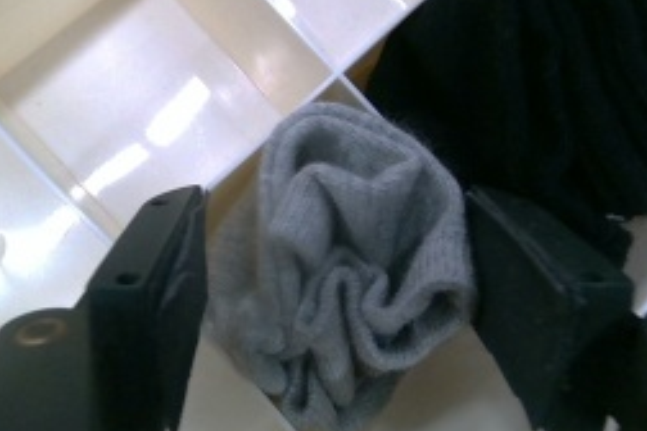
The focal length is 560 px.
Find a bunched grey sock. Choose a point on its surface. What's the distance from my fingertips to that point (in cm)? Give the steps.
Where the fingertips would meet: at (330, 229), depth ≈ 11.4 cm
Bunched grey sock: at (342, 203), depth ≈ 8.7 cm
Ahead = object depth − fingertip depth = 8.7 − 11.4 = -2.7 cm
Right of the fingertips ≈ 0.0 cm
Down from the fingertips ≈ -0.6 cm
Distance = √(ahead² + right² + down²) = √((-2.7)² + 0.0² + (-0.6)²) = 2.8 cm
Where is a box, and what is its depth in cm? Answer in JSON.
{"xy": [57, 52], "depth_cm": 15.3}
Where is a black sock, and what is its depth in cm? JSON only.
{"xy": [571, 78], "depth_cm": 9.4}
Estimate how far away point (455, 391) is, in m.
0.112
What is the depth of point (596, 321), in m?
0.066
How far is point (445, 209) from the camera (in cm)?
8.7
